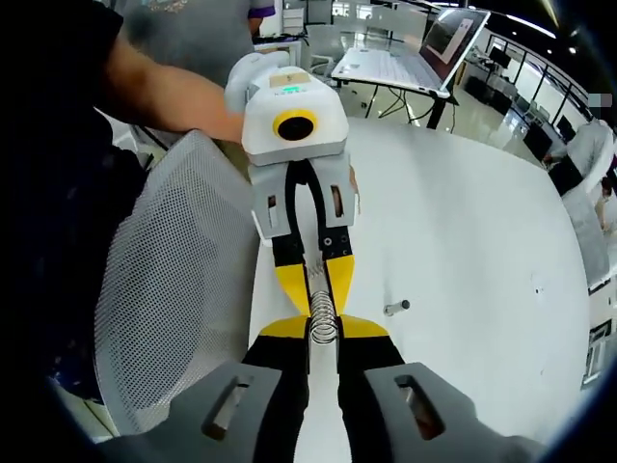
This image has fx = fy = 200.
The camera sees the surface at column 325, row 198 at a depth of 15.5 cm.
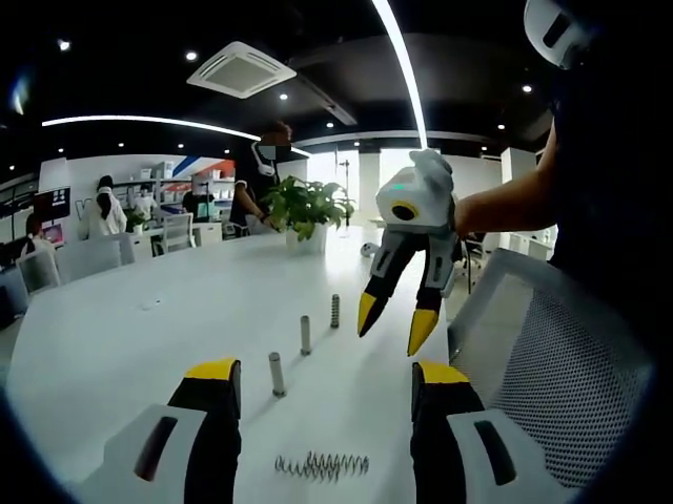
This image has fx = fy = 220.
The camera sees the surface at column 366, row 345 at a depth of 31.6 cm.
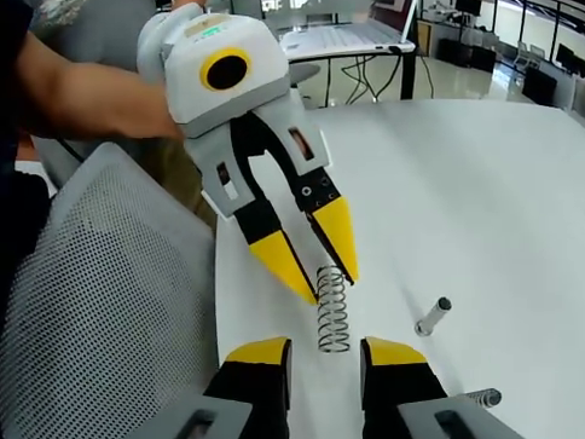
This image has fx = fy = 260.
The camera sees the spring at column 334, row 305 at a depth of 12.9 cm.
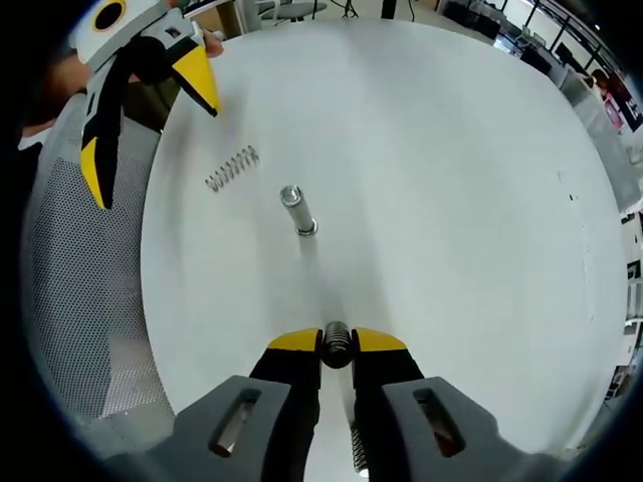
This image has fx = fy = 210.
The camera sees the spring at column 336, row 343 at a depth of 10.0 cm.
